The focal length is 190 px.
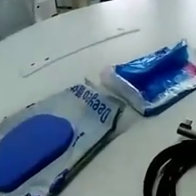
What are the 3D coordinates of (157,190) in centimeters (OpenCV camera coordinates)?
(4.2, 7.0, 12.5)

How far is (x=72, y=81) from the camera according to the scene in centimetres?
29.3

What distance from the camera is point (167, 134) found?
174 millimetres

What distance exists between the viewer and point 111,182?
14.8cm

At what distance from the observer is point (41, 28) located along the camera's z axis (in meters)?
0.691

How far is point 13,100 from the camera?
29.7 cm

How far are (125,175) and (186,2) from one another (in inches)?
37.04

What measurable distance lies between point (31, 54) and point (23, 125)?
293 millimetres

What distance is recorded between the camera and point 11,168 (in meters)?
0.172

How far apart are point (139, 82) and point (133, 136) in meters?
0.070

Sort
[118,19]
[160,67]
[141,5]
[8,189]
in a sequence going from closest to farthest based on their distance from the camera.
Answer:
1. [8,189]
2. [160,67]
3. [118,19]
4. [141,5]

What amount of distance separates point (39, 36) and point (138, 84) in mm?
488

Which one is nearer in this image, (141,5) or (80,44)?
(80,44)

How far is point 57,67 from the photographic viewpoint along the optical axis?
349mm

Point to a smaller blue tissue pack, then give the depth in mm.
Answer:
[157,76], 232 mm

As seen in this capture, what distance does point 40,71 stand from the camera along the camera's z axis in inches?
14.03

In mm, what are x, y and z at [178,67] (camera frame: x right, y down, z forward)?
(112, -47, 248)

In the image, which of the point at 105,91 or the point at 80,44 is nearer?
the point at 105,91

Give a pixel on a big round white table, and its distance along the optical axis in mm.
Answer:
(155, 27), 448 mm
